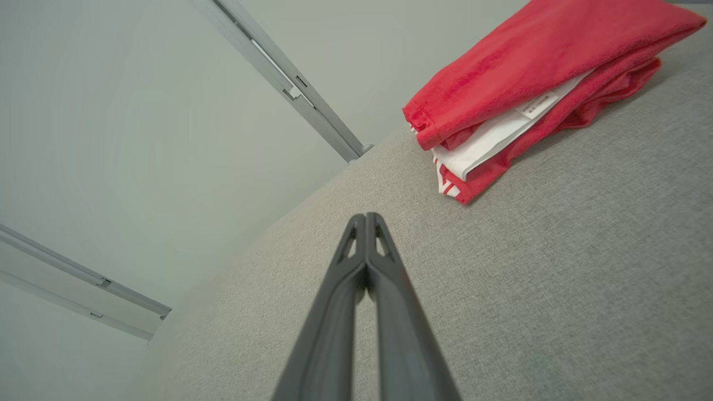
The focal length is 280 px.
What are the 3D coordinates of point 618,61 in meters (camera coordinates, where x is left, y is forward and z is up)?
(-0.185, 0.186, 0.097)

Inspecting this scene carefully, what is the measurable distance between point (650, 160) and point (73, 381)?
1315mm

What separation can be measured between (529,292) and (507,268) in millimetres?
20

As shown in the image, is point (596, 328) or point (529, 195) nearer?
point (596, 328)

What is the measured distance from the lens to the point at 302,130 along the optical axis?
2.412 ft

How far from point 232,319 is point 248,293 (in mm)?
38

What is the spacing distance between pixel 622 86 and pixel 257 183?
779 millimetres

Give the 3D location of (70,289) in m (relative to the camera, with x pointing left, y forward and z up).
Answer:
(0.939, 0.852, -0.296)

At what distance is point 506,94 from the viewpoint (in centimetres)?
20.6

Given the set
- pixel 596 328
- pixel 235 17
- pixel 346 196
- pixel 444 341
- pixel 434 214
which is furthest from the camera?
pixel 235 17

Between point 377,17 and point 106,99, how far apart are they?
0.68 metres

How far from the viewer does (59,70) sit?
595 millimetres

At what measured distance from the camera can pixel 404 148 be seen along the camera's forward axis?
369 mm

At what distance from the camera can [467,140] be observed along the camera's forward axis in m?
0.23

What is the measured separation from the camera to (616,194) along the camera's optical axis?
16.7 cm

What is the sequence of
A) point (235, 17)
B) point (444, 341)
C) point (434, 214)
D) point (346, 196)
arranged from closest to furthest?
point (444, 341), point (434, 214), point (346, 196), point (235, 17)

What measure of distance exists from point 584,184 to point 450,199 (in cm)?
9.7

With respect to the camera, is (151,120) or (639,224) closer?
(639,224)

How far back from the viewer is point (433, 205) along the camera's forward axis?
26.0cm

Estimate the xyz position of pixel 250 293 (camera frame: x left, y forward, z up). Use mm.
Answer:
(150, 386, -133)

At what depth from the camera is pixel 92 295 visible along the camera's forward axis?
35.18 inches

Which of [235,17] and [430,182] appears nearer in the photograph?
[430,182]

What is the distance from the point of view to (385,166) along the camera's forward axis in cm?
36.9
